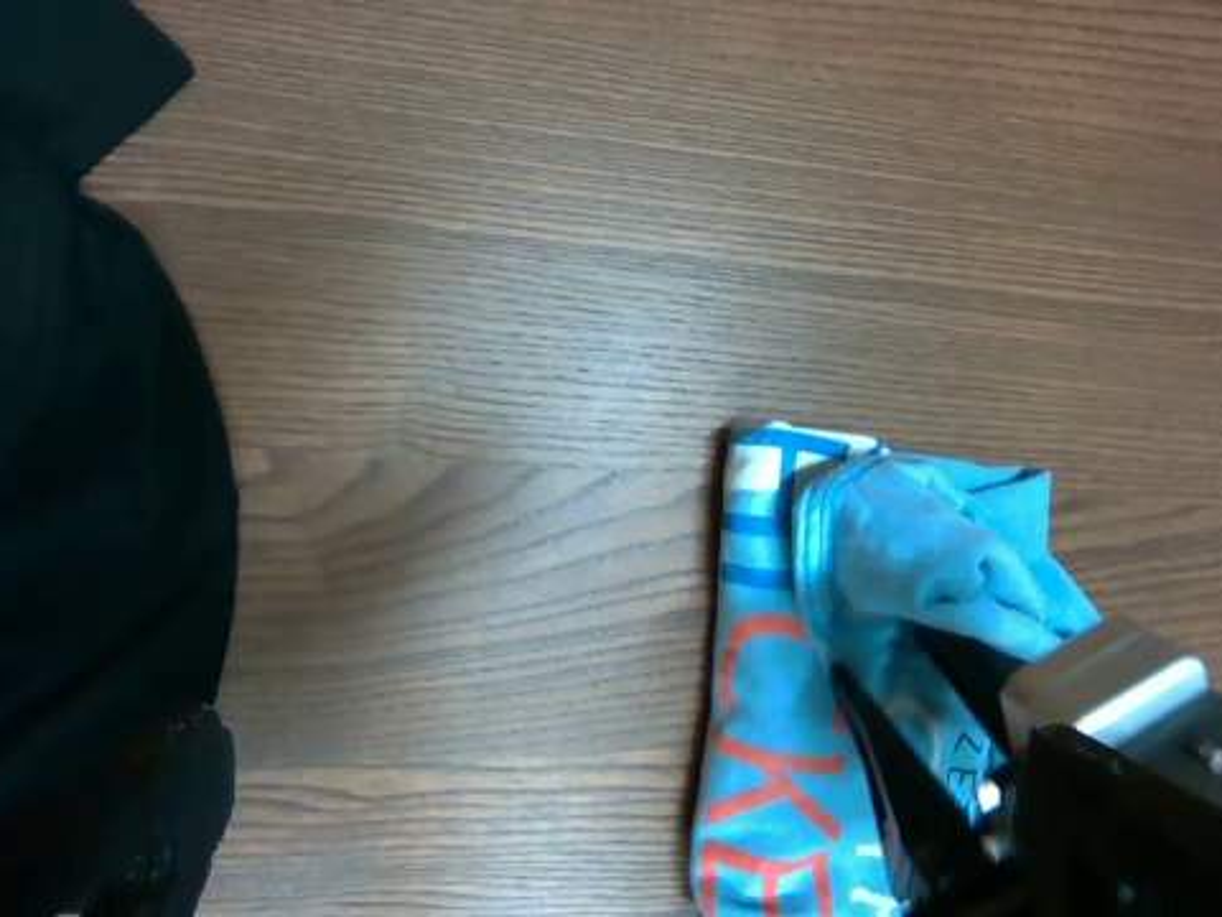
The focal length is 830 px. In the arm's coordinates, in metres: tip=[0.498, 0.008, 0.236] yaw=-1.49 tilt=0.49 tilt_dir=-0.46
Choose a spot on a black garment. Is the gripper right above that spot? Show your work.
Black garment: at (26, 497)
Where the gripper would land: (467, 518)
Offset right in the image ≈ -0.150 m
Offset up in the image ≈ 0.011 m
Image right, in the arm's axes = (cos(yaw), sin(yaw)) = (cos(-1.49), sin(-1.49)) = (0.081, -0.997)
Image up, in the arm's axes = (-sin(yaw), cos(yaw)) = (0.997, 0.081)
Move = offset right · image right + offset up · image up = -0.150 · (0.081, -0.997) + 0.011 · (0.997, 0.081) = (-0.001, 0.150) m
New position = tip + move = (0.498, 0.008) + (-0.001, 0.150) = (0.497, 0.158) m
Distance to move = √((-0.001)² + 0.150²) = 0.150 m
Lined up (within 0.02 m)? 0.150 ≥ 0.02, so no
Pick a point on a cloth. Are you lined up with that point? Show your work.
Cloth: at (879, 538)
Where the gripper would land: (467, 518)
Offset right in the image ≈ 0.145 m
Offset up in the image ≈ -0.003 m
Image right, in the arm's axes = (cos(yaw), sin(yaw)) = (cos(-1.49), sin(-1.49)) = (0.081, -0.997)
Image up, in the arm's axes = (-sin(yaw), cos(yaw)) = (0.997, 0.081)
Move = offset right · image right + offset up · image up = 0.145 · (0.081, -0.997) + (-0.003) · (0.997, 0.081) = (0.009, -0.145) m
New position = tip + move = (0.498, 0.008) + (0.009, -0.145) = (0.507, -0.137) m
Distance to move = √(0.009² + (-0.145)²) = 0.145 m
Lined up (within 0.02 m)? 0.145 ≥ 0.02, so no
